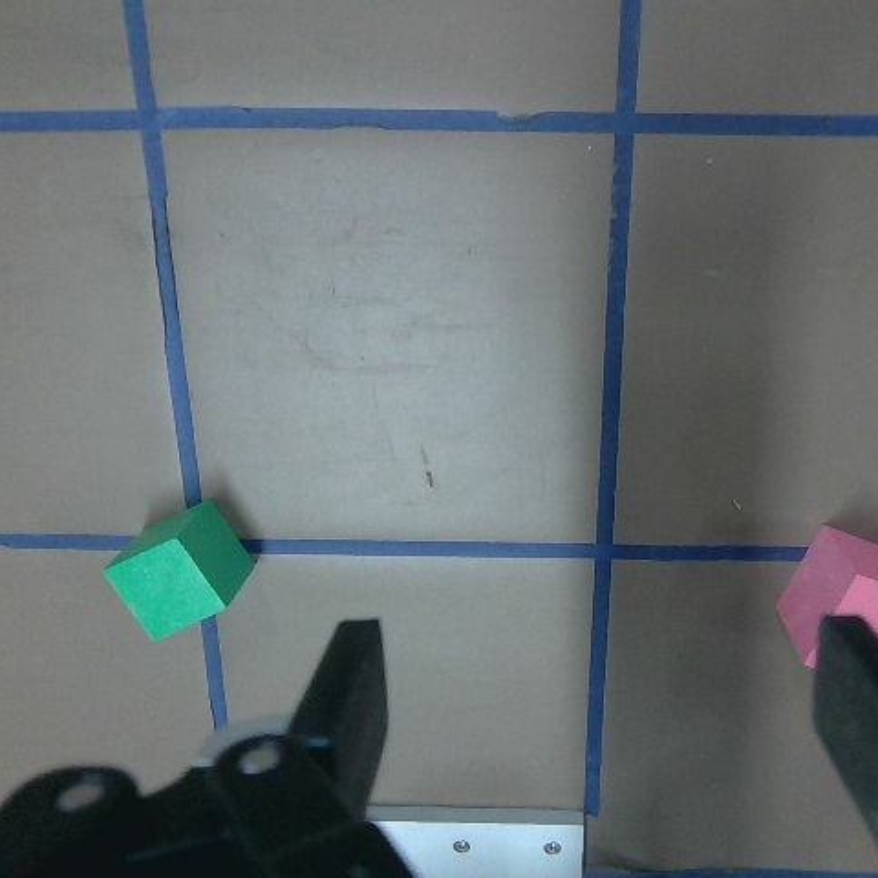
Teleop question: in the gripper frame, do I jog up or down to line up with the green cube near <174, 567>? Down
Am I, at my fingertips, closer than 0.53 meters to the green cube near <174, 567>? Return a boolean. True
